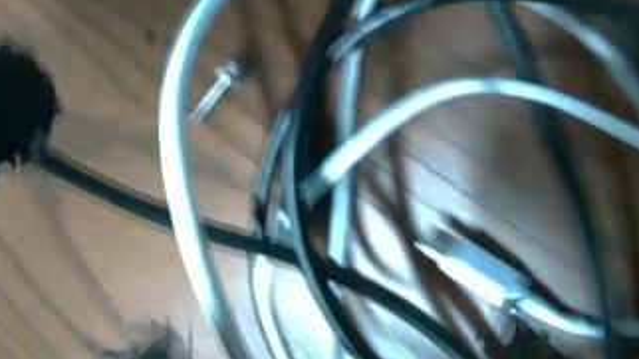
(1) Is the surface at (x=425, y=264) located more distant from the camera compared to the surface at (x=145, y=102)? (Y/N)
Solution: N
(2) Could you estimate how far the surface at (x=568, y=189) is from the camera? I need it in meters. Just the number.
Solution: 0.144
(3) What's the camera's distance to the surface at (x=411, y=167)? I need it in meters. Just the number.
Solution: 0.159
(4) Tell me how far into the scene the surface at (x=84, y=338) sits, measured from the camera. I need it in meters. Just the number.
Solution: 0.213
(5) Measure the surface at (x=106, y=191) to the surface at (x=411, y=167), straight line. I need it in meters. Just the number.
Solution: 0.100
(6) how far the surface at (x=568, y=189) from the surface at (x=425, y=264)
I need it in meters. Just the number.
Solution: 0.039
